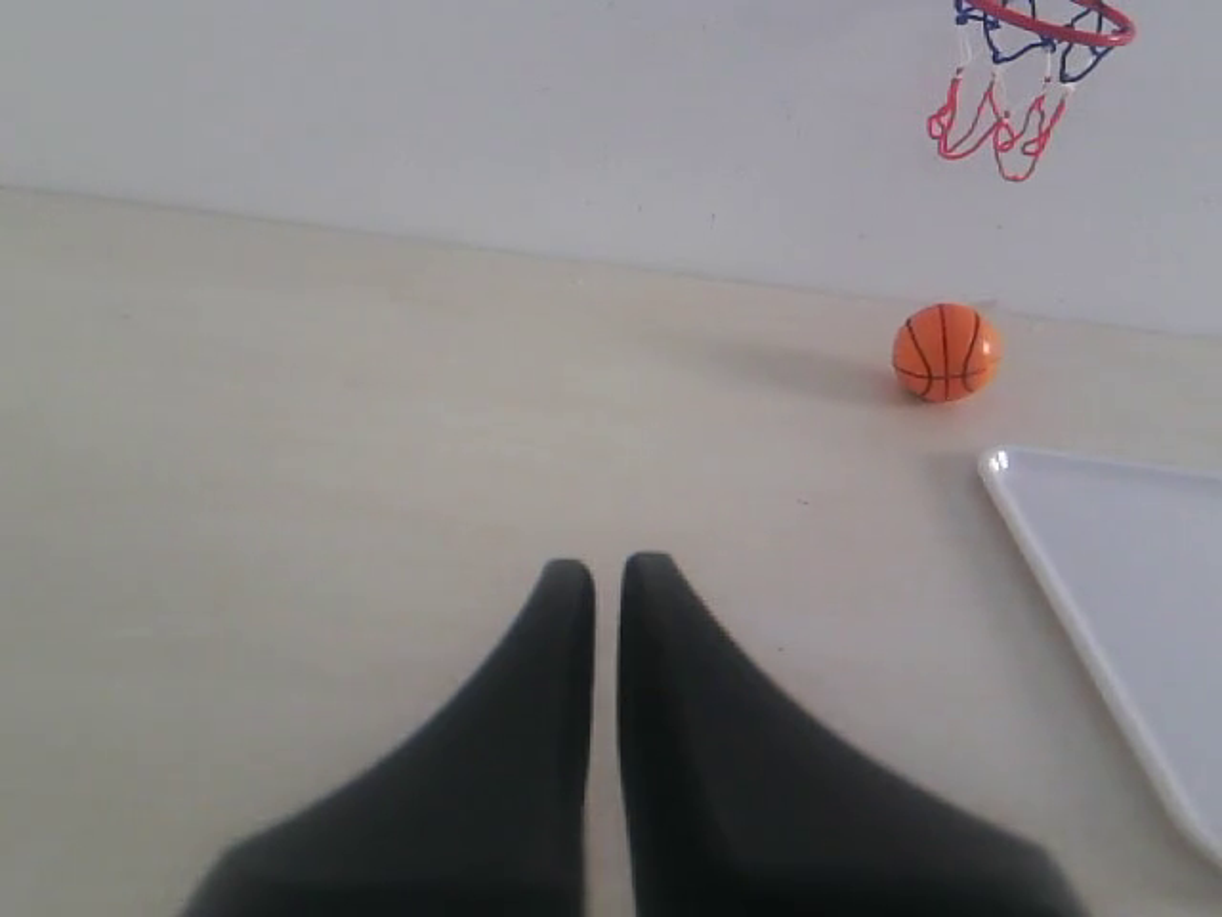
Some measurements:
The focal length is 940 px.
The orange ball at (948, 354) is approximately 6.2 centimetres in width.
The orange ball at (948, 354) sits 56.1 centimetres from the camera.
